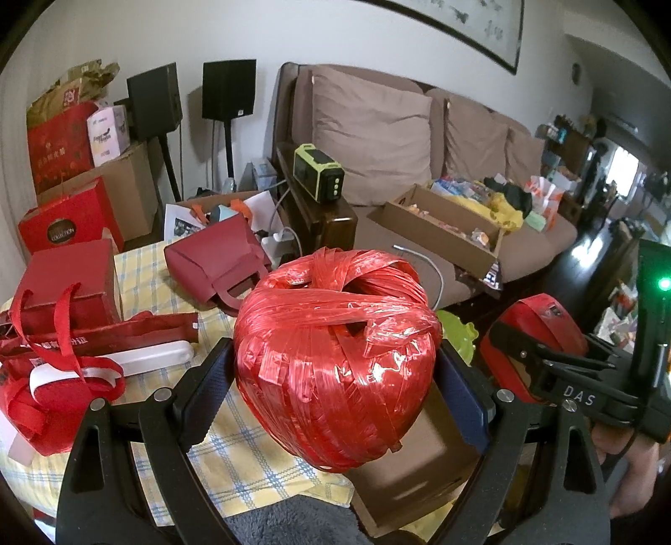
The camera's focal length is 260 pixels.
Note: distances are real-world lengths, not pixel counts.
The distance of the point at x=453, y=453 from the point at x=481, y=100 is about 184.0cm.
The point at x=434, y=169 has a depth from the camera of 107.0cm.
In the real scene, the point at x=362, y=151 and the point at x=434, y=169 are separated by 45.5cm, point to point.
